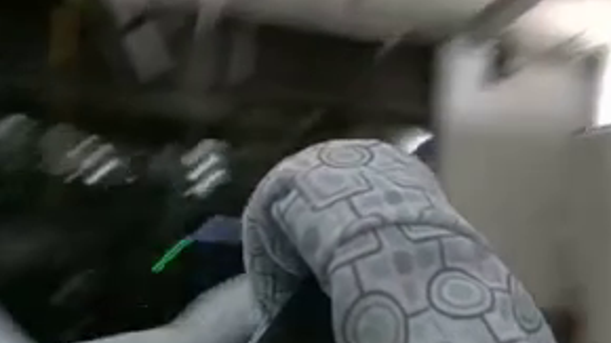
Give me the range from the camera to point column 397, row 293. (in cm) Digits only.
7.4
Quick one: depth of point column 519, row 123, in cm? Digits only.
495.8
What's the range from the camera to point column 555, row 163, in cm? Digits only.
492.0
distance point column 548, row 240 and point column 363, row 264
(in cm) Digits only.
512.1
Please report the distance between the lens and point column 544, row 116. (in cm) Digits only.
496.3
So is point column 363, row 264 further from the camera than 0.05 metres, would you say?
Yes.
